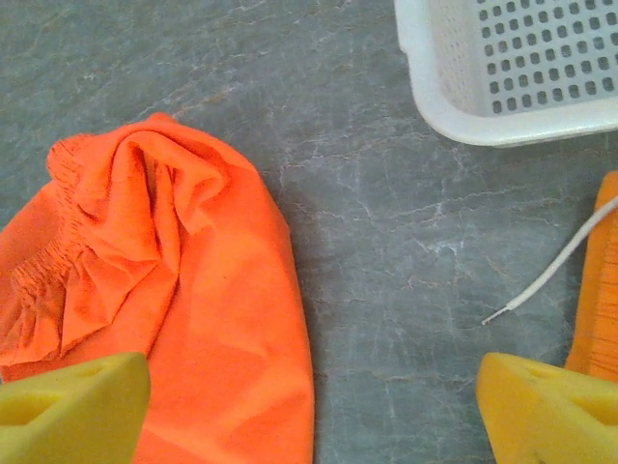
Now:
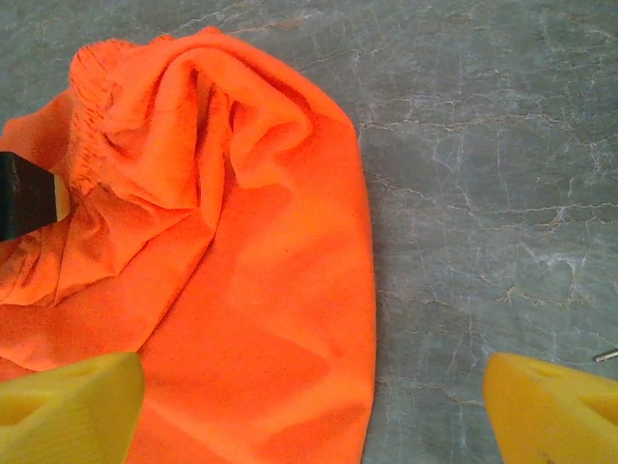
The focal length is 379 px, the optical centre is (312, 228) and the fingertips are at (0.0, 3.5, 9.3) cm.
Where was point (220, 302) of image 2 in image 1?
[187, 329]
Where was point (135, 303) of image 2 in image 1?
[126, 345]
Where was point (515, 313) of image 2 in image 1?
[416, 297]
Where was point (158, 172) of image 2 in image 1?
[122, 231]
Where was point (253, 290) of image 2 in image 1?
[209, 314]
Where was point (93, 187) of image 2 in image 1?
[82, 250]
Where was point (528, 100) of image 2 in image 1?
[402, 123]
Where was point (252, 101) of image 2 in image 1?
[178, 165]
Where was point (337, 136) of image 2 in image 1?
[247, 181]
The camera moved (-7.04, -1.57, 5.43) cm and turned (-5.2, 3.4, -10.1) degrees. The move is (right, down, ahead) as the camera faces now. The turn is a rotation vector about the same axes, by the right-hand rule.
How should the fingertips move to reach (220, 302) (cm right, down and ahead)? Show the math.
In image 1: (187, 329)
Lens distortion: small
Without the rotation = (187, 329) rotated by (5.2, -3.4, 10.1) degrees = (151, 270)
Disparity in x = 151 - 220 = -69 px
Pixels from centre = 151 - 312 = -161 px
Depth = (focal length · move right - pixels from centre · move ahead) / disparity = (379 · (-7.04) - (-161) · 5.43) / (-69) = (-2668.16 - (-874.23)) / (-69) = -1793.93 / (-69) = 26.0 cm
Right of the camera = (x - centre x) · depth / focal length = (220 - 312) · 26.0 / 379 = -6.3 cm
Down from the camera = (y - centre y) · depth / focal length = (302 - 228) · 26.0 / 379 = 5.1 cm
From the fingertips = (right, down, depth) - fingertips = (-6.3, 5.1, 26.0) - (0.0, 3.5, 9.3) = (-6.3, 1.6, 16.7) cm
Would closing now pinch that exact spot? no
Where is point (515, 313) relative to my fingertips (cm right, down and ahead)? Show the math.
In image 1: (416, 297)
Lens distortion: small
Without the rotation = (416, 297) rotated by (5.2, -3.4, 10.1) degrees = (381, 276)
Disparity in x = 381 - 515 = -134 px
Pixels from centre = 381 - 312 = 69 px
Depth = (focal length · move right - pixels from centre · move ahead) / disparity = (379 · (-7.04) - 69 · 5.43) / (-134) = (-2668.16 - 374.67) / (-134) = -3042.83 / (-134) = 22.7 cm
Right of the camera = (x - centre x) · depth / focal length = (515 - 312) · 22.7 / 379 = 12.2 cm
Down from the camera = (y - centre y) · depth / focal length = (313 - 228) · 22.7 / 379 = 5.1 cm
From the fingertips = (right, down, depth) - fingertips = (12.2, 5.1, 22.7) - (0.0, 3.5, 9.3) = (12.2, 1.6, 13.4) cm
Would closing now pinch that exact spot? no
